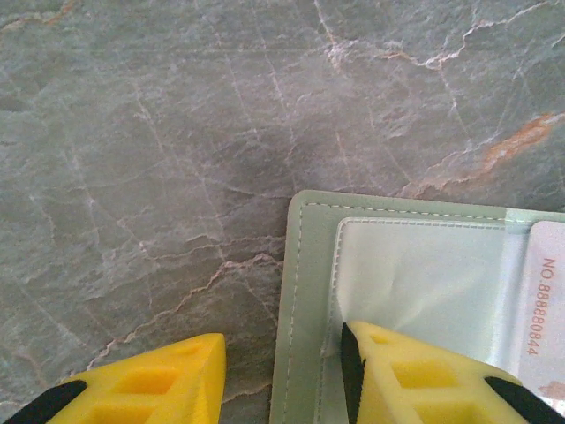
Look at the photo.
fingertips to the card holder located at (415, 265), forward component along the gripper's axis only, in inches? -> The card holder located at (415, 265) is 0.4 inches ahead.
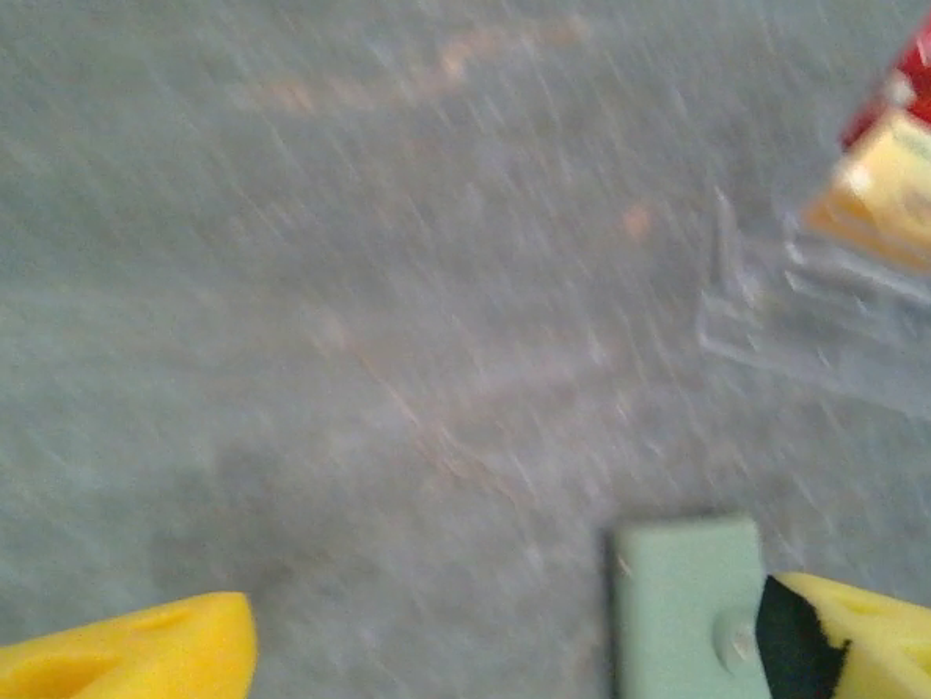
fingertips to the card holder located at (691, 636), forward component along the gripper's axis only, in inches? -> The card holder located at (691, 636) is 4.7 inches ahead.
